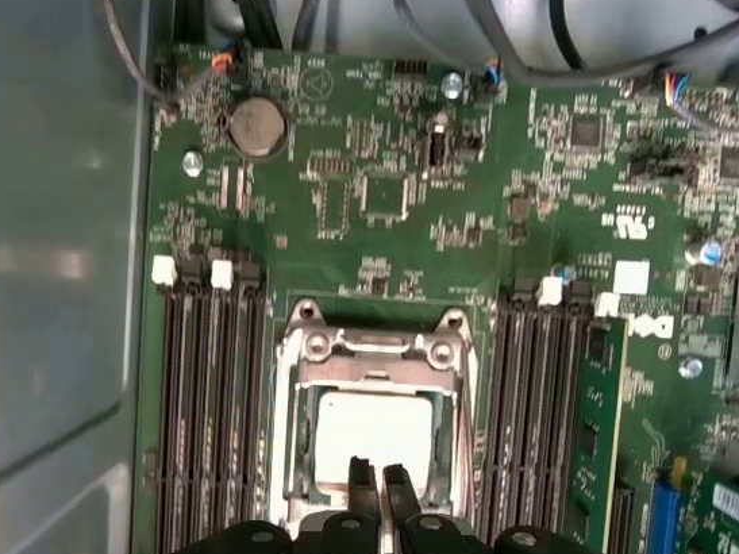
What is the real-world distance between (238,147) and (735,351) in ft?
0.675

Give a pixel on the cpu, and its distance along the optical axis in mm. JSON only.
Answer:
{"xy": [373, 430], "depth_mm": 198}

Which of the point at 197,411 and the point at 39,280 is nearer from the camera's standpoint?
the point at 39,280

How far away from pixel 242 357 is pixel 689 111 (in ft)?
0.608

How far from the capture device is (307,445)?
7.99 inches

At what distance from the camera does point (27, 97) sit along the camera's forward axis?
0.130 m

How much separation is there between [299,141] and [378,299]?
2.66 inches

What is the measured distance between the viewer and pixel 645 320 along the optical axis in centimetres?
21.2

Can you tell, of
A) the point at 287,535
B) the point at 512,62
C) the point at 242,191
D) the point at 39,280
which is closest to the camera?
the point at 287,535

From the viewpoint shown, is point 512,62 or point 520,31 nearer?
point 512,62

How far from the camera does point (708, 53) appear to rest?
0.742ft

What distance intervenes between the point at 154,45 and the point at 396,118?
0.311ft

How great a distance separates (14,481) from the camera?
12.9 cm

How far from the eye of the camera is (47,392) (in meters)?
0.144

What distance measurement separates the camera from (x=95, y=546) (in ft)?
0.614

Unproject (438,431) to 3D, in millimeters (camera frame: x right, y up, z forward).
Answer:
(27, -60, 206)

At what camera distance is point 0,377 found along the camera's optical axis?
0.123 metres

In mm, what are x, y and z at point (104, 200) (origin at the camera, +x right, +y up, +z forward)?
(-88, 25, 175)
